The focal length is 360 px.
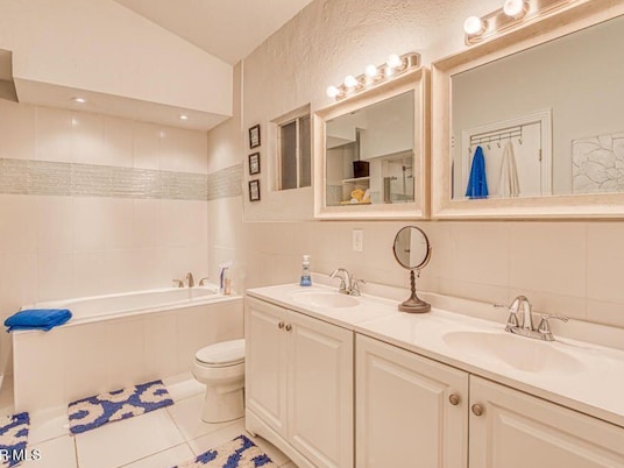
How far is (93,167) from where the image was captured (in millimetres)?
3279

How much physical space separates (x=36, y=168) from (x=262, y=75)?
78.9 inches

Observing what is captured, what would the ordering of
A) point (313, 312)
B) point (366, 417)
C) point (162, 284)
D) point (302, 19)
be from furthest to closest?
point (162, 284) → point (302, 19) → point (313, 312) → point (366, 417)

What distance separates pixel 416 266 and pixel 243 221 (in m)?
1.88

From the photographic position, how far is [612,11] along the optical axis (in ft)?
3.41

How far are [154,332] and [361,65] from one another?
2.40m

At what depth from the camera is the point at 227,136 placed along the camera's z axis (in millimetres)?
3414

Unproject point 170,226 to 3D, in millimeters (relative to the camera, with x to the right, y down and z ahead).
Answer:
(-1406, -77, 3671)

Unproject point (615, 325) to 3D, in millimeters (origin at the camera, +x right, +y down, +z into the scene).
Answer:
(939, 283, 1077)

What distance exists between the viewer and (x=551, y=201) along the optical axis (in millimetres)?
1177

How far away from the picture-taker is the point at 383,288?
1839mm

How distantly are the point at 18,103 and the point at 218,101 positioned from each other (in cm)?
152

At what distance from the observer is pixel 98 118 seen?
10.7ft

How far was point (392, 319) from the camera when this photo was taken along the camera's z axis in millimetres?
1451

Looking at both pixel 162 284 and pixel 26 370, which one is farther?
pixel 162 284

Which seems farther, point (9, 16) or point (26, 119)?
point (26, 119)

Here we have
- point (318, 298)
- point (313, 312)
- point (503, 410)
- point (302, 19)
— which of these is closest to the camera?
point (503, 410)

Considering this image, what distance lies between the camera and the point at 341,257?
7.01ft

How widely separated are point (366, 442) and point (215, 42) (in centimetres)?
297

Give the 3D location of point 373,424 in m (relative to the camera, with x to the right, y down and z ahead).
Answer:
(0.22, 0.69, 1.30)

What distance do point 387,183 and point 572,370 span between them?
1080 millimetres

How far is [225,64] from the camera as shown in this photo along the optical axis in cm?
321

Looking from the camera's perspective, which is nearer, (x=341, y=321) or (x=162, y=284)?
(x=341, y=321)
